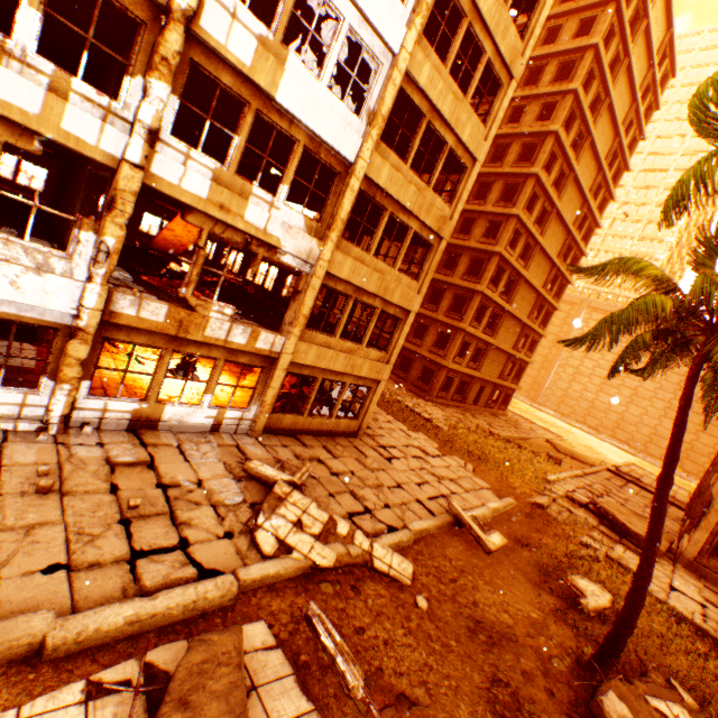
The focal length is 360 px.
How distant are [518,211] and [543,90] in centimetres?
931

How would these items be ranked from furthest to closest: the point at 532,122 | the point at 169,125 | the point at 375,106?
the point at 532,122
the point at 375,106
the point at 169,125

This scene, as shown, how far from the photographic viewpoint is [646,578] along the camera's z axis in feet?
21.7

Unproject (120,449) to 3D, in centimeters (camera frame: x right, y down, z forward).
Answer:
(-532, 201, 801)

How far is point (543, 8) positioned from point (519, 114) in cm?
1992

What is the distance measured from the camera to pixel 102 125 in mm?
6598

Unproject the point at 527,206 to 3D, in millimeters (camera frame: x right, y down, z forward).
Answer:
(14675, -13213, 31203)

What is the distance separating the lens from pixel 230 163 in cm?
831

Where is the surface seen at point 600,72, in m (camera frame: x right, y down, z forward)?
(17.78, -21.08, 26.41)

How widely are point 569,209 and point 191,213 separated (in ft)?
111

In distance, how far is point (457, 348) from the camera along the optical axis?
28.2 m

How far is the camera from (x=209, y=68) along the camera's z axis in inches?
291

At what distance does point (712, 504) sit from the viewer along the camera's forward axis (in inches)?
531

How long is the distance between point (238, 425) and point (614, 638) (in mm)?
10143

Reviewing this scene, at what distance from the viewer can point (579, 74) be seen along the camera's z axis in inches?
991

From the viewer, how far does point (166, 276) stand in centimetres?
1625

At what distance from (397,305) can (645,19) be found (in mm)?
34446

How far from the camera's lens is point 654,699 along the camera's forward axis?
20.6 feet

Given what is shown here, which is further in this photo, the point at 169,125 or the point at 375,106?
the point at 375,106

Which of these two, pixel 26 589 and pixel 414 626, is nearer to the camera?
pixel 26 589

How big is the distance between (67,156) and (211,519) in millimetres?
14455

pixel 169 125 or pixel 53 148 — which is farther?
pixel 53 148

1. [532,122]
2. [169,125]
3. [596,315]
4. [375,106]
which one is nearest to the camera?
[169,125]
